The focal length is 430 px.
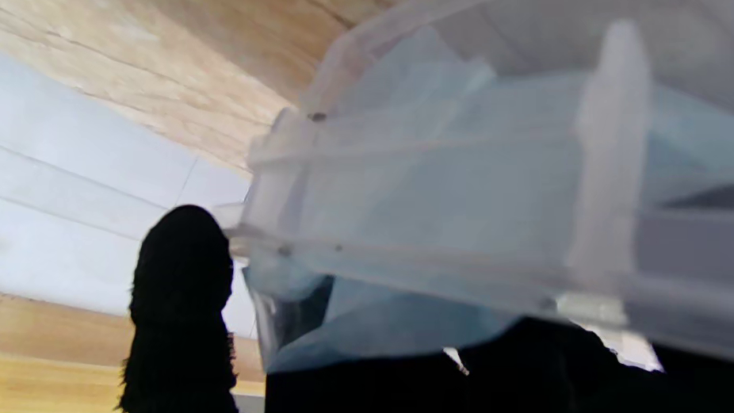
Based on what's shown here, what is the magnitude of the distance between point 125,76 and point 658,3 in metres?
0.21

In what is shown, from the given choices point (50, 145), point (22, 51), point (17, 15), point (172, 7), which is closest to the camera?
point (172, 7)

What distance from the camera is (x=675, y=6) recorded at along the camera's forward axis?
7.9 cm

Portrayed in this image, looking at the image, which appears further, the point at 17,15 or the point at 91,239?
the point at 91,239

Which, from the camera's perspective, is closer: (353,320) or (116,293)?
(353,320)

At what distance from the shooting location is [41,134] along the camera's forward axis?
0.26m

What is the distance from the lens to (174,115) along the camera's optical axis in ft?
0.76

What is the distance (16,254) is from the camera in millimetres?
266

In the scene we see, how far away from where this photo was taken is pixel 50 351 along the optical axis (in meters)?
0.28

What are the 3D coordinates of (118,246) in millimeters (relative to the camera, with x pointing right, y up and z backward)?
(-168, -27, -303)

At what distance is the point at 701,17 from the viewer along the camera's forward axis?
0.256 ft

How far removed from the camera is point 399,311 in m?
0.10

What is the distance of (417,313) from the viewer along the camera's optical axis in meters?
0.10

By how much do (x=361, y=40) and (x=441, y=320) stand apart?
2.86 inches

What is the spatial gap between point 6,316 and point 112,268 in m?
0.06

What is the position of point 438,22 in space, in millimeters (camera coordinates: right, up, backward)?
(17, 43, -99)

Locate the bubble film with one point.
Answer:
[437,189]

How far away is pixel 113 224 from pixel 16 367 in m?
0.10
